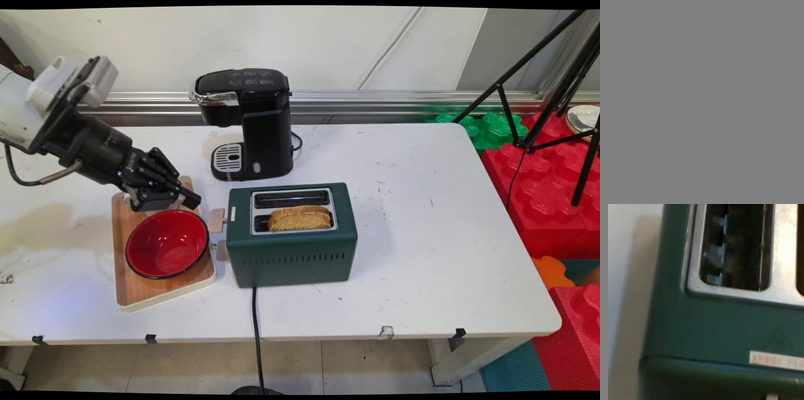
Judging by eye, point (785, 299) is 27.5 centimeters from the camera.
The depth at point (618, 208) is 49.7 centimeters.
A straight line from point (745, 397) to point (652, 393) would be 4.5 centimeters long.
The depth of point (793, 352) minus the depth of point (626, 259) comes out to -20.9 centimeters.
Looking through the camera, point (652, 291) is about 28.0 centimeters away.
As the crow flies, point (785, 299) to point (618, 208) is 25.9 centimeters.
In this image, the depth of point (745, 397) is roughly 26.6 centimeters.
